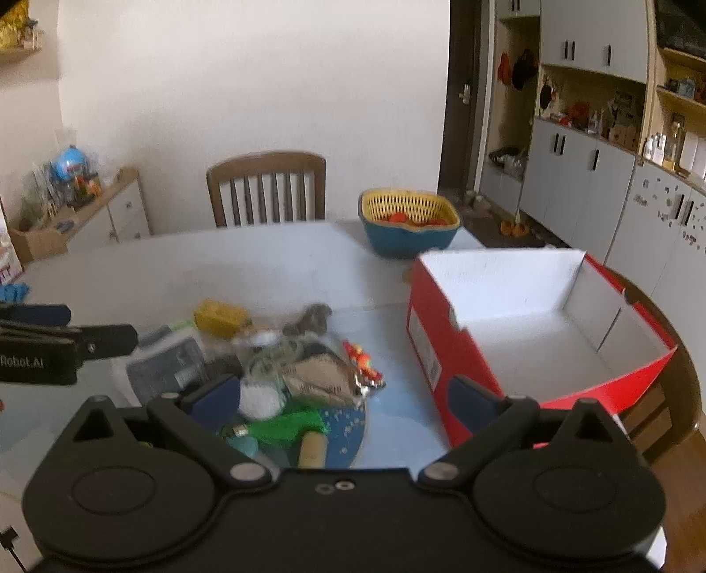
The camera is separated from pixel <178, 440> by 6.2 centimeters.
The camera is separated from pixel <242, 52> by 89.4 centimeters.
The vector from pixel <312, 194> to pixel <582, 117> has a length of 220.3 centimeters.
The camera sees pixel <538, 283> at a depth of 40.3 centimeters.
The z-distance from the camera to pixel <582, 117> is 169.7 centimeters.
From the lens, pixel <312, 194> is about 122.3 centimeters away.
